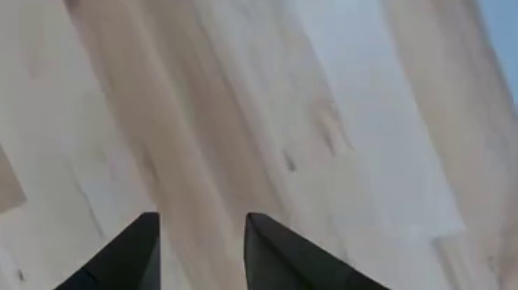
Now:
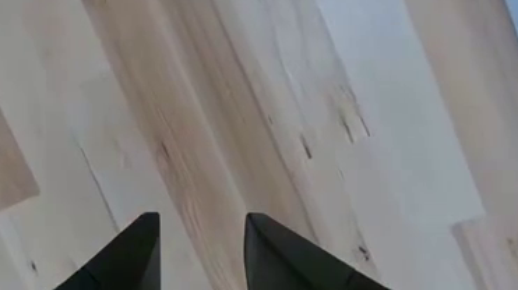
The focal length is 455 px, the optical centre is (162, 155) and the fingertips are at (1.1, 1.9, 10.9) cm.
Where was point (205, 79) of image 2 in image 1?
[190, 93]
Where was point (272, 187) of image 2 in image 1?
[256, 199]
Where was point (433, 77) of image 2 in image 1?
[414, 93]
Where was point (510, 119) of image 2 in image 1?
[489, 136]
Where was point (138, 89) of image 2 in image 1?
[125, 103]
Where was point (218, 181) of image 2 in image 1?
[202, 193]
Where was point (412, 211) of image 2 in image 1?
[393, 224]
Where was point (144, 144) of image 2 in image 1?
[130, 157]
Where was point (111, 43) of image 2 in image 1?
[98, 58]
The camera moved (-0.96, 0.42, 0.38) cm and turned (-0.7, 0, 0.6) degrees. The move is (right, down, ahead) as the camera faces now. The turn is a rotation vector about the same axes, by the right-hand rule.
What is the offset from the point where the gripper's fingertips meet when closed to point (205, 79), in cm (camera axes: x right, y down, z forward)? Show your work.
Match in image 1: (190, 93)
Lens distortion: small
With the camera's turn undone = (190, 93) rotated by (0.7, 0, -0.6) degrees = (189, 87)
Shift in x = 189 - 205 = -16 px
Pixels from centre = 189 - 162 = 27 px
Depth = (focal length · move right - pixels from centre · move ahead) / shift = (455 · (-0.96) - 27 · 0.38) / (-16) = (-436.8 - 10.26) / (-16) = -447.06 / (-16) = 27.9 cm
Right of the camera = (x - centre x) · depth / focal length = (205 - 162) · 27.9 / 455 = 2.6 cm
Down from the camera = (y - centre y) · depth / focal length = (79 - 155) · 27.9 / 455 = -4.7 cm
Offset = (right, down, depth) - fingertips = (2.6, -4.7, 27.9) - (1.1, 1.9, 10.9) = (1.5, -6.6, 17.0) cm
Between the fingers? no
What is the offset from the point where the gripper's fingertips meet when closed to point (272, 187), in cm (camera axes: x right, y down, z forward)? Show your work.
Match in image 1: (256, 199)
Lens distortion: small
With the camera's turn undone = (256, 199) rotated by (0.7, 0, -0.6) degrees = (256, 192)
Shift in x = 256 - 272 = -16 px
Pixels from centre = 256 - 162 = 94 px
Depth = (focal length · move right - pixels from centre · move ahead) / shift = (455 · (-0.96) - 94 · 0.38) / (-16) = (-436.8 - 35.72) / (-16) = -472.52 / (-16) = 29.5 cm
Right of the camera = (x - centre x) · depth / focal length = (272 - 162) · 29.5 / 455 = 7.1 cm
Down from the camera = (y - centre y) · depth / focal length = (187 - 155) · 29.5 / 455 = 2.1 cm
Offset = (right, down, depth) - fingertips = (7.1, 2.1, 29.5) - (1.1, 1.9, 10.9) = (6.0, 0.2, 18.6) cm
Between the fingers? no
